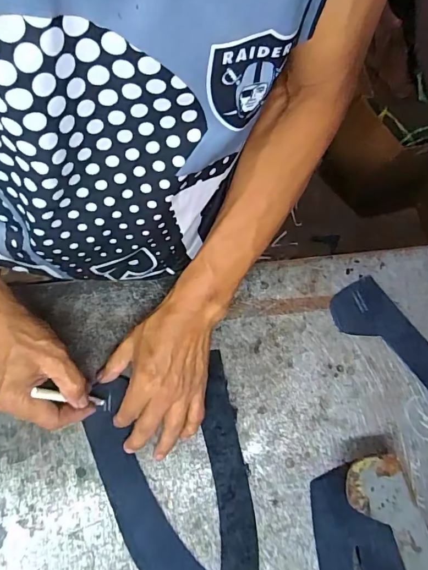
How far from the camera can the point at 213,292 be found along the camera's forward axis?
0.38 metres

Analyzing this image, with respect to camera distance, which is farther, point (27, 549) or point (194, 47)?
point (27, 549)

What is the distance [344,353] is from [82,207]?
32.6 cm

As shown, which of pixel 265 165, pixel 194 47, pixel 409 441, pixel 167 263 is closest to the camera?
pixel 194 47

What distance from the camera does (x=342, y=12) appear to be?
9.58 inches

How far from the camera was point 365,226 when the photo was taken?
55.91 inches

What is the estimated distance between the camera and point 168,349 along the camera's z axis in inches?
14.67

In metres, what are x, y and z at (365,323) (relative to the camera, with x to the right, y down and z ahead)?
(0.168, 0.041, 0.467)

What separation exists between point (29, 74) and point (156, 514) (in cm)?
40.3

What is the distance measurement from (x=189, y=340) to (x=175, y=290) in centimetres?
4.9

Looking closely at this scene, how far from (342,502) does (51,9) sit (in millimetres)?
462

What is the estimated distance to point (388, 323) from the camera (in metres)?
0.47

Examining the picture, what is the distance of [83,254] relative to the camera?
1.090ft

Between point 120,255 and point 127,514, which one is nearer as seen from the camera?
point 120,255

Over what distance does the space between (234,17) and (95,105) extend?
9.0cm

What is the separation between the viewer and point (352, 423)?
45.1 cm

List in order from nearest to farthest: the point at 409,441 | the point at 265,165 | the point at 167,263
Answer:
the point at 265,165 < the point at 167,263 < the point at 409,441

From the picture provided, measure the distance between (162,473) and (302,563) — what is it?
0.521 ft

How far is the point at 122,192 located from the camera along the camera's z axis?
0.29 meters

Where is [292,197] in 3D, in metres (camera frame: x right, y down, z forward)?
(0.069, -0.079, 0.358)

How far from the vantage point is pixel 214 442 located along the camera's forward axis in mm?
430

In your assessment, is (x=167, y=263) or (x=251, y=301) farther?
(x=251, y=301)

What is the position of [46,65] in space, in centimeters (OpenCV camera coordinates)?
(-8.2, -10.7, 18.2)
